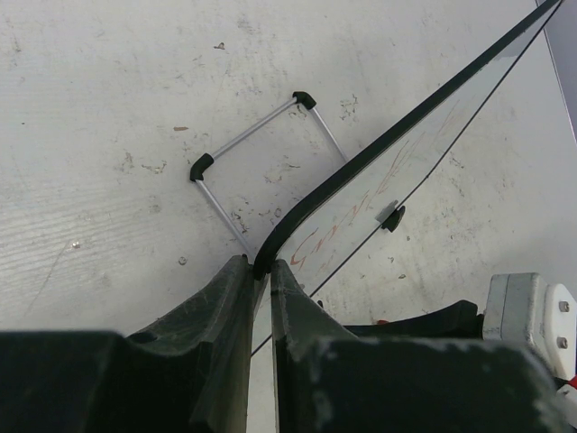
Need depth of pixel (67,175) from the camera. In cm, please.
Answer: The camera is 27 cm from pixel (67,175).
what's the real distance pixel (67,175) to pixel (562,263)
In cm, please.
Answer: Close to 69 cm.
quick q: pixel (562,263) farther from cam than pixel (305,74)?
Answer: yes
camera distance: pixel (53,236) less than pixel (378,82)?
Answer: yes
For this image, is the camera closer to pixel (117,291) or not, when compared with pixel (567,404)?
Answer: no
What is the Euclidean distance between pixel (567,404) and pixel (117,291) (cm)?
Answer: Best guess: 27 cm.
